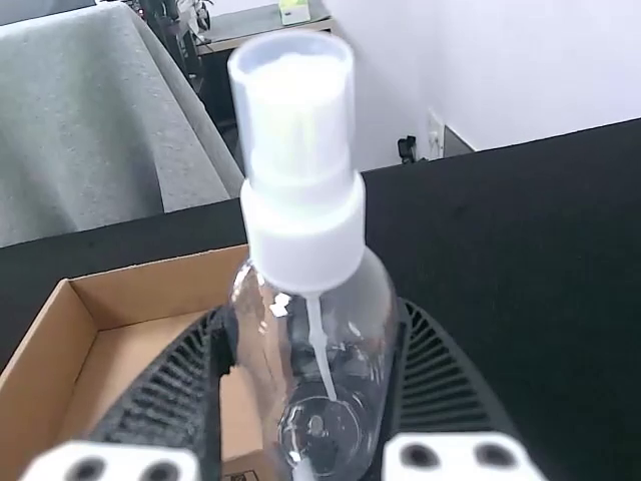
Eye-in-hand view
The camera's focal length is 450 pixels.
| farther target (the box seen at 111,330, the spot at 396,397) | The box seen at 111,330 |
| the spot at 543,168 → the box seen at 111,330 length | 366 mm |
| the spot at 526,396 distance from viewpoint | 233 mm |
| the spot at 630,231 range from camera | 308 mm |
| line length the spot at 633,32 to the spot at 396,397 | 597 mm |
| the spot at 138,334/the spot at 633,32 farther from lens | The spot at 633,32 |
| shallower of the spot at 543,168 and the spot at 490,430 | The spot at 490,430 |
